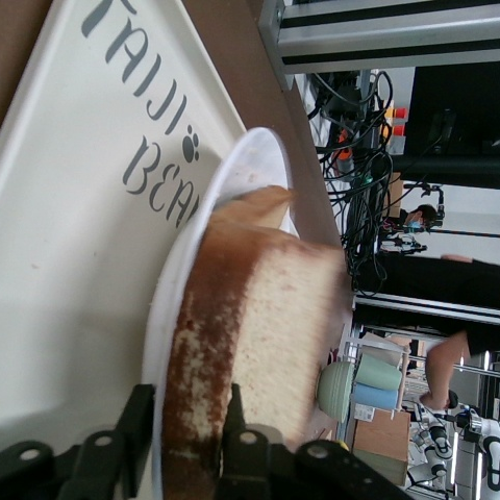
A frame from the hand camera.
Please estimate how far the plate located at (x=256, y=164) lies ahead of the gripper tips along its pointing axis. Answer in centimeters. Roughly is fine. 6 centimetres
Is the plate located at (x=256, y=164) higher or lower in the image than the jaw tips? higher
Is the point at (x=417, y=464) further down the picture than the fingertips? yes
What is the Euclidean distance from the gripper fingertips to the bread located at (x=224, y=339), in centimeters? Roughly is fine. 6 centimetres
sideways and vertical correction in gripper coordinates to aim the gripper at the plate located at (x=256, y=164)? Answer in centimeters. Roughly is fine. 3 centimetres to the right; 11 centimetres up
